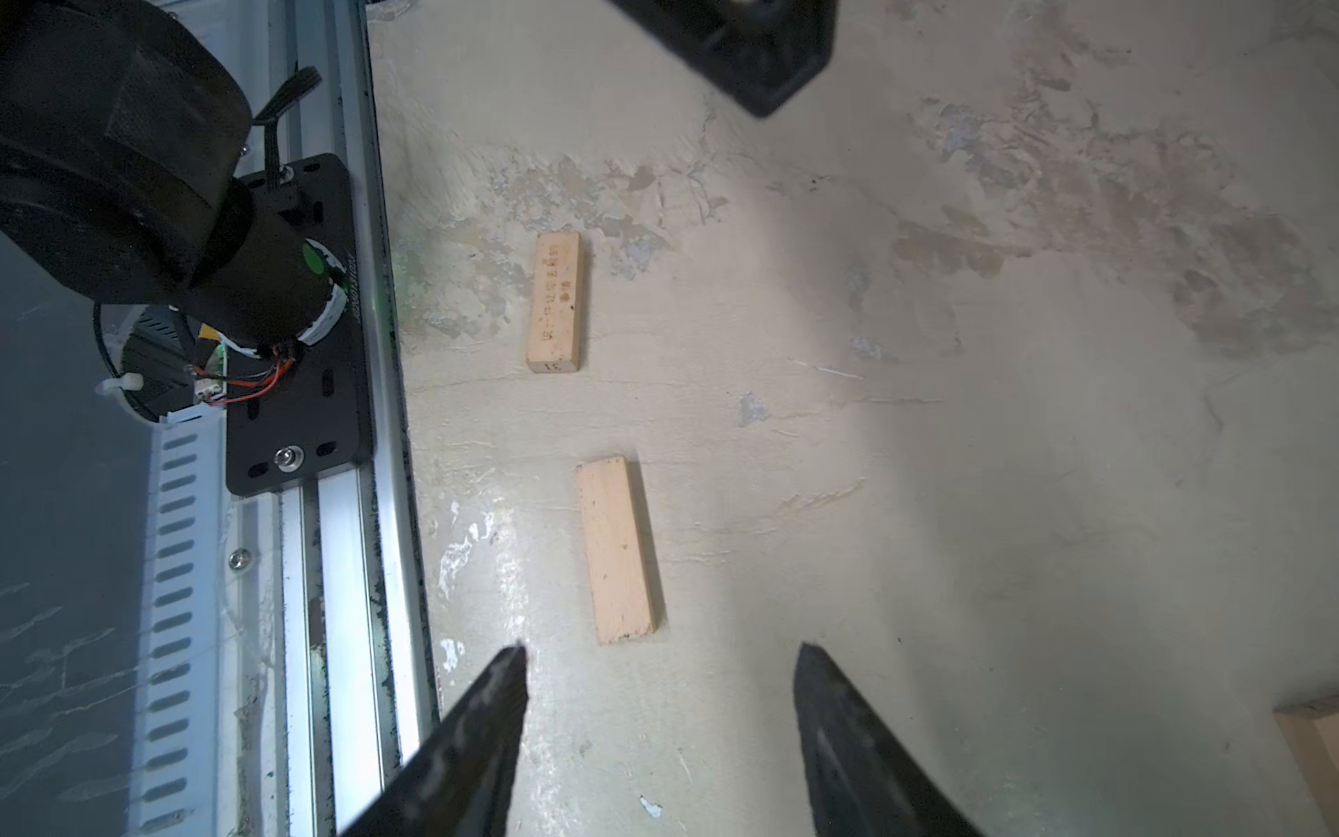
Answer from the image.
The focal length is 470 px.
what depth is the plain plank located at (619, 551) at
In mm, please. 211
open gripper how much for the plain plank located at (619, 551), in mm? 25
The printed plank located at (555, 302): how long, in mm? 77
